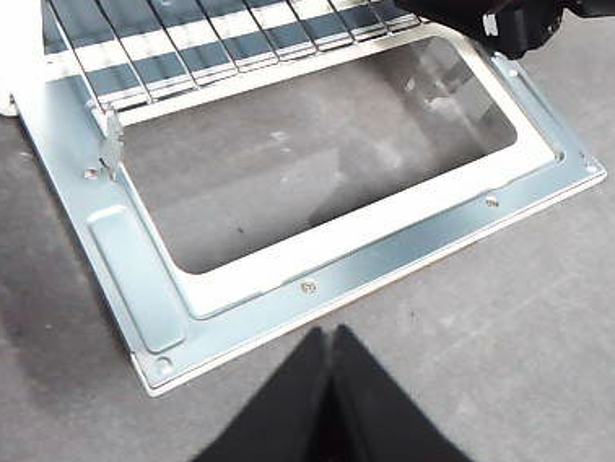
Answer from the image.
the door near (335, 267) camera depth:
37.2 cm.
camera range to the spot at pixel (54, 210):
38.2 cm.
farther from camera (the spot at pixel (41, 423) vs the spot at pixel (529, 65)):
The spot at pixel (529, 65).
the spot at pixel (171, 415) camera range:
35.2 cm.
